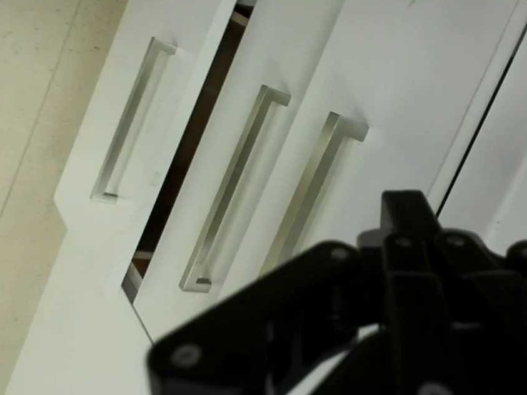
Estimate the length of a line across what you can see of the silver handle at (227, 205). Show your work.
Actual size ≈ 27.0 cm
Opposite edges: (191, 291), (277, 90)
Size in pixels = sqrt((277 - 191)^2 + (291 - 90)^2) = 219 px
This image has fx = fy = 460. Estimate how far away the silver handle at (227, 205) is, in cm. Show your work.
Distance = focal length * actual size / size in pixels = 460 * 27.0 / 219 = 56.7 cm
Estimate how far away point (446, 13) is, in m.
0.35
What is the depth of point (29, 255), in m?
1.01
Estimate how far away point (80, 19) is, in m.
0.89
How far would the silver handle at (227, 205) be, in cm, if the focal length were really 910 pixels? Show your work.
Distance = focal length * actual size / size in pixels = 910 * 27.0 / 219 = 112.2 cm
